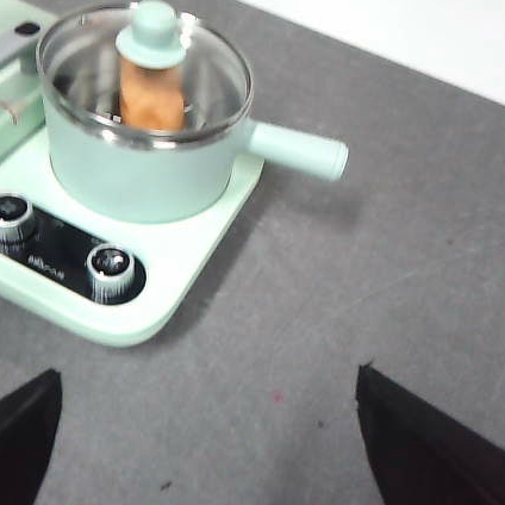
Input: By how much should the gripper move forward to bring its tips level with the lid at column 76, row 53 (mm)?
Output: 349 mm from the fingertips.
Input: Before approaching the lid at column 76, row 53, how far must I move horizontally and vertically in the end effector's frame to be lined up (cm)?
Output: The gripper should go 10.3 cm to the left and 6.8 cm up.
